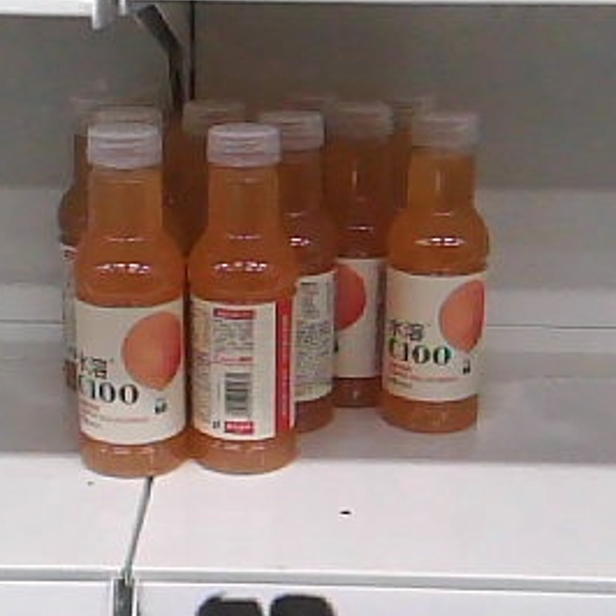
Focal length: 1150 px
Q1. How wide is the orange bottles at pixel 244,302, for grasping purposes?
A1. 5.7 cm

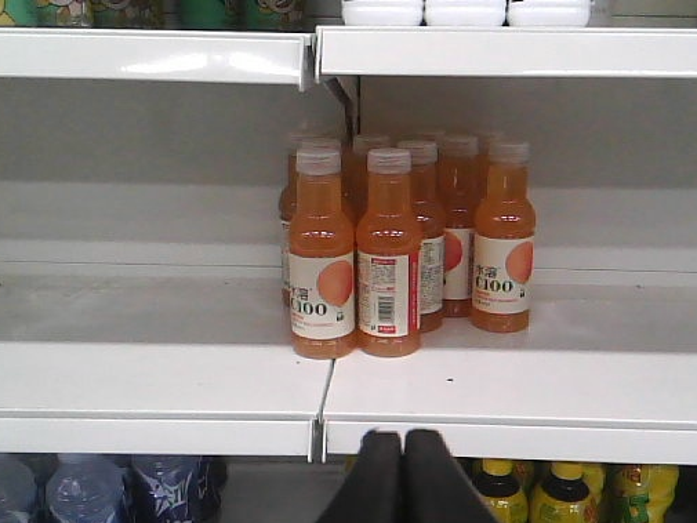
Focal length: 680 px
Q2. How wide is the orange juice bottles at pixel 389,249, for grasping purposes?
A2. 5.8 cm

